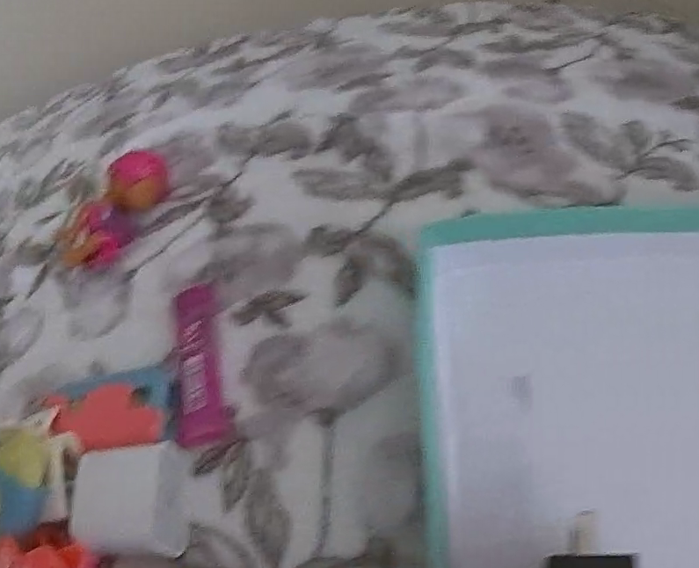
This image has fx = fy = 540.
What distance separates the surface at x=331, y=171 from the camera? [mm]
The depth is 305 mm.

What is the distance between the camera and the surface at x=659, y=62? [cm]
32.3 cm from the camera.

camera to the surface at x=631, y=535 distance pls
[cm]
That's 15.2 cm.

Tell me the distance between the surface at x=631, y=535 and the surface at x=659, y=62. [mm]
Around 329 mm, point to point.

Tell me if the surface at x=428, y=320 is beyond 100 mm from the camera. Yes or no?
Yes.

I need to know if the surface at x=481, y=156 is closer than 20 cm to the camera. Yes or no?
No.

